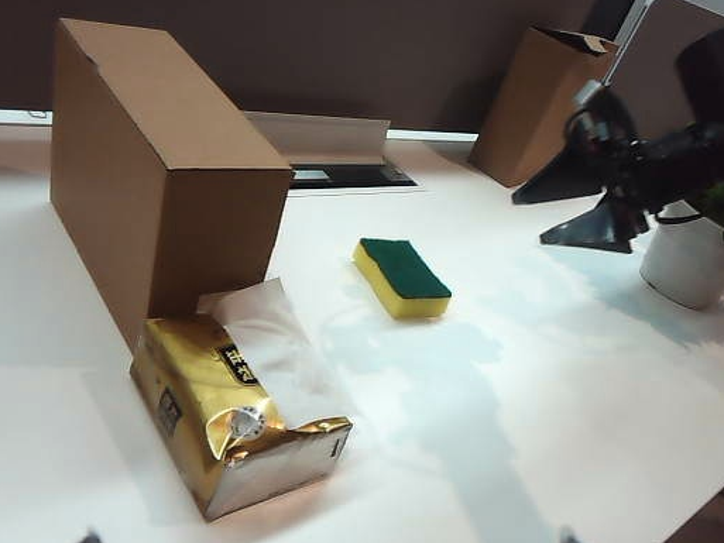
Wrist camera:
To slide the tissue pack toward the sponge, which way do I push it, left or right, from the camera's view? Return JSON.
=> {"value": "right"}
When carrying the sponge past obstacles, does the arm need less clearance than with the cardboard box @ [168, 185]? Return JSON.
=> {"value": "yes"}
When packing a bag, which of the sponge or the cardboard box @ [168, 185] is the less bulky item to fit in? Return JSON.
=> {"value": "the sponge"}
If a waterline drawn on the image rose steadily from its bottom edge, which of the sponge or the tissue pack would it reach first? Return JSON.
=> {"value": "the tissue pack"}
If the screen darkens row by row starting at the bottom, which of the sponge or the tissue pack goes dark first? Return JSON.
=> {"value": "the tissue pack"}
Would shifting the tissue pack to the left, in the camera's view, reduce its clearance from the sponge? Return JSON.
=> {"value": "no"}
